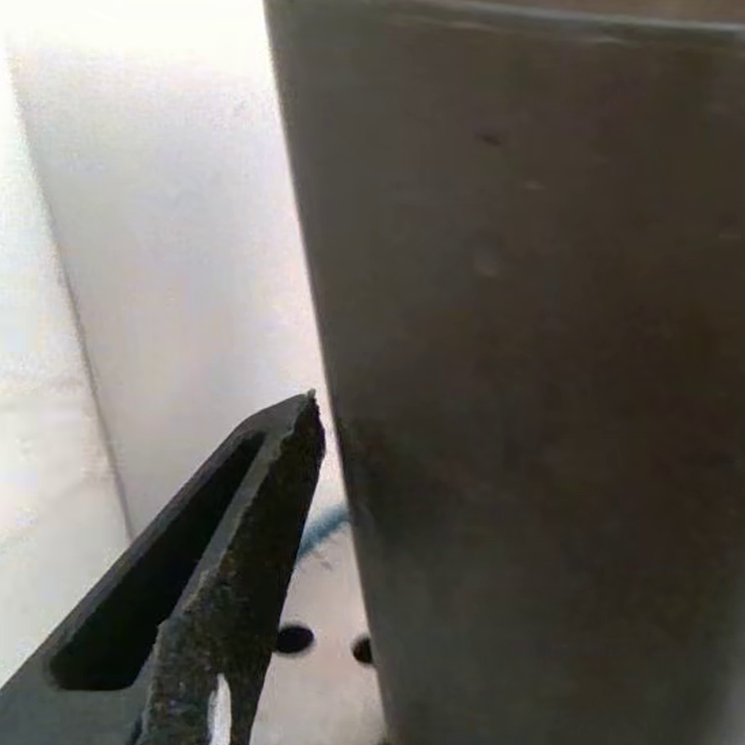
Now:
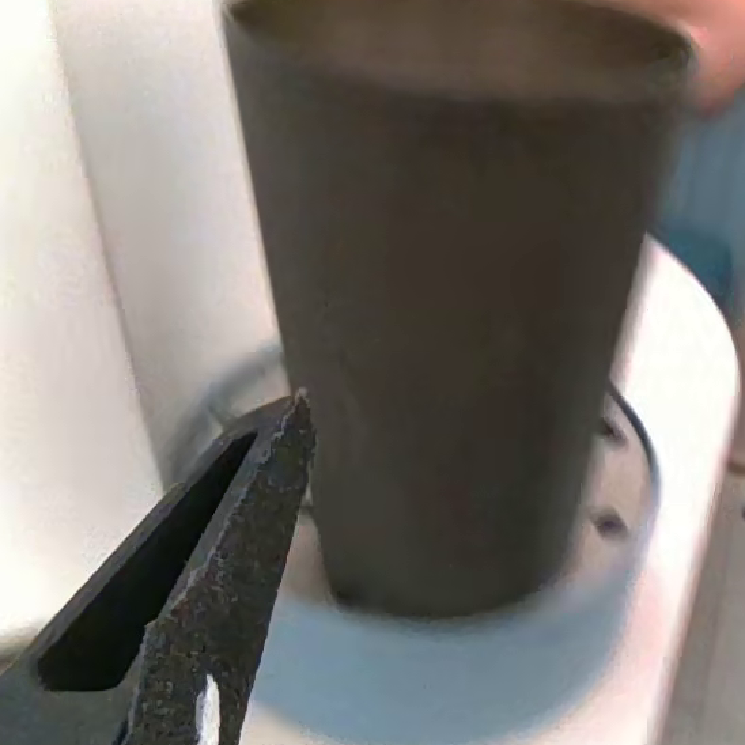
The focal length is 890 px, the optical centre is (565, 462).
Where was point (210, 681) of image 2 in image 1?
on the gripper
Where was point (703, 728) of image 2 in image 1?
out of view
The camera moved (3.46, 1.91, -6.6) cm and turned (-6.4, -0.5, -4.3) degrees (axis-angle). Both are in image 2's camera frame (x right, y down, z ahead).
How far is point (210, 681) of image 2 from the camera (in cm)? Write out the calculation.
Match in image 1: it moves with the camera, so can't triangulate
Depth by eye ≈ 9.3 cm
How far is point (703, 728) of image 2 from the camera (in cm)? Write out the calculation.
Match in image 1: out of view, so can't triangulate
Depth by eye ≈ 108.9 cm
